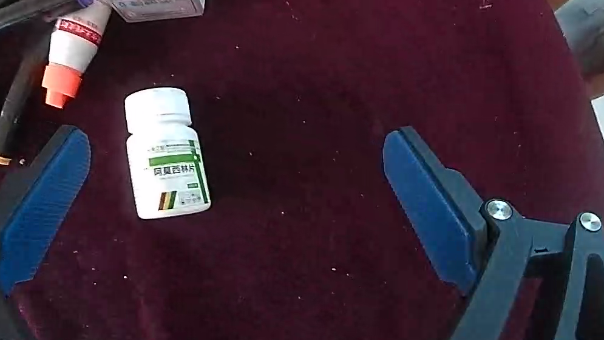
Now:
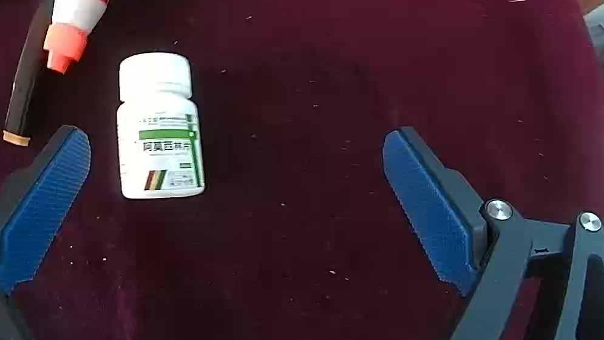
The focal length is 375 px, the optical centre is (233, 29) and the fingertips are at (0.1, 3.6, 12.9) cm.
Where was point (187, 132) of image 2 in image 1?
[191, 156]
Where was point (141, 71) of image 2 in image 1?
[145, 105]
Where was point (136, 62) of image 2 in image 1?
[139, 97]
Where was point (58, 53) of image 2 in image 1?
[55, 91]
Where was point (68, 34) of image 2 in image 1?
[63, 74]
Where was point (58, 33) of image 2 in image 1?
[54, 72]
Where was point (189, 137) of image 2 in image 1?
[193, 160]
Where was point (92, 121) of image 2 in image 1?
[102, 151]
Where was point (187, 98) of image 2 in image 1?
[188, 126]
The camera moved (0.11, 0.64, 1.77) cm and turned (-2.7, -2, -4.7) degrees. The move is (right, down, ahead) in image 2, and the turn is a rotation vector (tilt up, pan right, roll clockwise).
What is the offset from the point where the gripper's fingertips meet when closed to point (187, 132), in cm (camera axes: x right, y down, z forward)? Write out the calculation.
Match in image 1: (191, 156)
Lens distortion: small
With the camera's turn undone = (191, 156) rotated by (2.7, 2, 4.7) degrees = (195, 133)
Disparity in x = 195 − 187 = 8 px, too small to triangulate
Estimated depth ≈ 14.2 cm
Right of the camera = (x − centre x) × depth ÷ focal length = (187 − 233) × 14.2 ÷ 375 = -1.7 cm
Down from the camera = (y − centre y) × depth ÷ focal length = (132 − 29) × 14.2 ÷ 375 = 3.9 cm
From the fingertips = (right, down, depth) − fingertips = (-1.7, 3.9, 14.2) − (0.1, 3.6, 12.9) = (-1.8, 0.3, 1.3) cm
Between the fingers? maybe
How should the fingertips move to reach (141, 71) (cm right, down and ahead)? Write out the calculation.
Match in image 1: (145, 105)
Lens distortion: too large to triangulate
Estimated depth ≈ 14.7 cm
Right of the camera = (x − centre x) × depth ÷ focal length = (141 − 233) × 14.7 ÷ 375 = -3.6 cm
Down from the camera = (y − centre y) × depth ÷ focal length = (71 − 29) × 14.7 ÷ 375 = 1.6 cm
From the fingertips = (right, down, depth) − fingertips = (-3.6, 1.6, 14.7) − (0.1, 3.6, 12.9) = (-3.7, -2.0, 1.8) cm
Between the fingers? no
